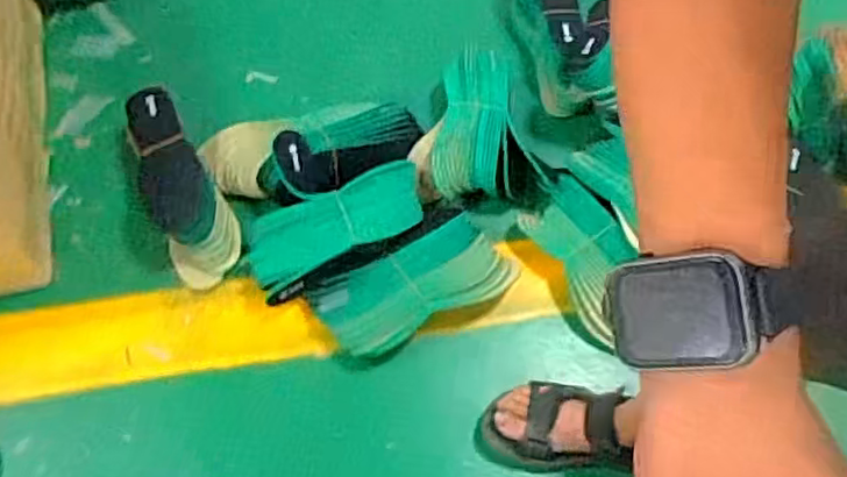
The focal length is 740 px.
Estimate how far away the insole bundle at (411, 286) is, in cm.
104.3
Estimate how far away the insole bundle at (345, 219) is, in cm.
106.3
